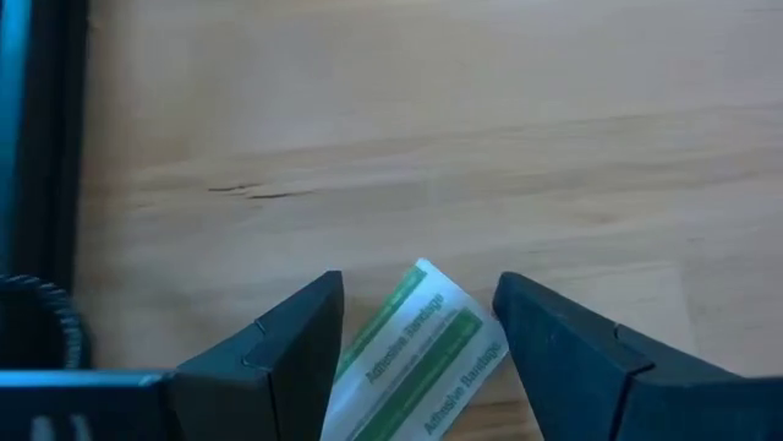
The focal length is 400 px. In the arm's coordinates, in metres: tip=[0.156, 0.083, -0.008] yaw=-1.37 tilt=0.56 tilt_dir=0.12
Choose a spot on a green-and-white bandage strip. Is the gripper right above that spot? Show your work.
Green-and-white bandage strip: pixel (422, 355)
Spot straight below the gripper: (430, 293)
Offset right in the picture ≈ -0.003 m
Offset up in the picture ≈ -0.016 m
Picture right, in the arm's axes = (cos(yaw), sin(yaw)) = (cos(-1.37), sin(-1.37)) = (0.199, -0.980)
Picture up, in the arm's axes = (-sin(yaw), cos(yaw)) = (0.980, 0.199)
Move = offset right · picture right + offset up · picture up = -0.003 · (0.199, -0.980) + (-0.016) · (0.980, 0.199) = (-0.016, 0.000) m
Goal = tip + move = (0.156, 0.083) + (-0.016, 0.000) = (0.140, 0.083) m
Length of the move = √((-0.016)² + 0.000²) = 0.016 m
Lined up (within 0.02 m)? 0.016 < 0.02, so yes
